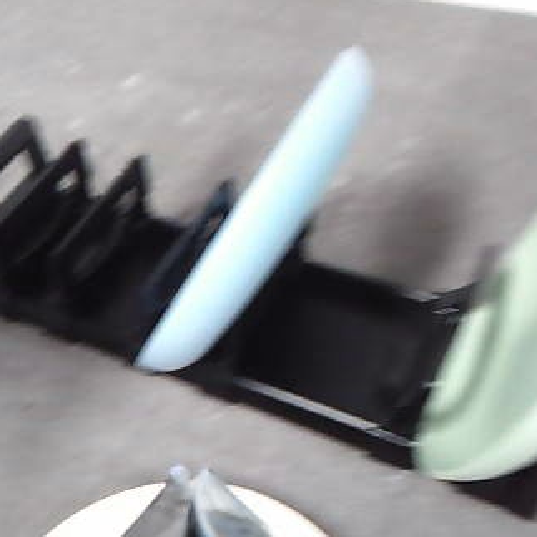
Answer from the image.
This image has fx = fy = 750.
From the blue plate at (x=271, y=203), how far is the black plate rack at (x=32, y=228) (cm)? Format: JSON -> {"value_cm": 25.1}
Looking at this photo, is the black plate rack or the blue plate farther from where the picture was taken? Format: JSON -> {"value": "black plate rack"}
The blue plate: how long (cm)? Format: JSON -> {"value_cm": 17.9}
